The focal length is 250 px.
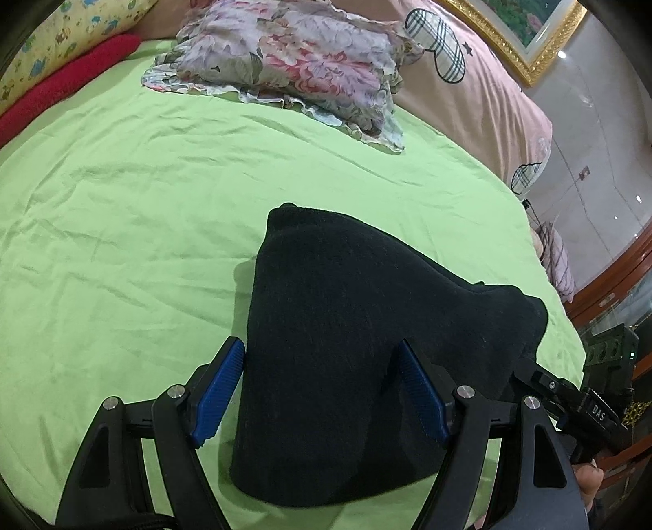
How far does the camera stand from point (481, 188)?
503mm

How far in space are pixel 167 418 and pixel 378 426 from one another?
90 millimetres

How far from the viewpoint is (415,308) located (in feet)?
0.425

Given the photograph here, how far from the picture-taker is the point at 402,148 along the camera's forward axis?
40.3 centimetres

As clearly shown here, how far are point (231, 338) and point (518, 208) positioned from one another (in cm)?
89.4

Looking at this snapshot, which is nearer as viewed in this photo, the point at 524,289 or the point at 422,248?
the point at 422,248

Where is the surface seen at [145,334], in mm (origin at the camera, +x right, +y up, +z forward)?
(-102, -35, 117)

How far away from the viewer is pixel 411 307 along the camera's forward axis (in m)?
0.129

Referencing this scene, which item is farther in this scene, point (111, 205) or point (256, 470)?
point (111, 205)

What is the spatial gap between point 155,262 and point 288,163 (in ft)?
0.584

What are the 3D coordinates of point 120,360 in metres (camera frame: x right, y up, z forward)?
(-0.113, -0.048, 0.101)

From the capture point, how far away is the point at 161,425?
0.173 ft

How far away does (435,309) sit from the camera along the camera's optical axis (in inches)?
5.27

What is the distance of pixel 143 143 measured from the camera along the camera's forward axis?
6.98 inches

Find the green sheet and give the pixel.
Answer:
[122,204]

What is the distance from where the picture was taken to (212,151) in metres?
0.213

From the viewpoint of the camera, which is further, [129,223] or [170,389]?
[129,223]

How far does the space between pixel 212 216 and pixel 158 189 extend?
0.182ft
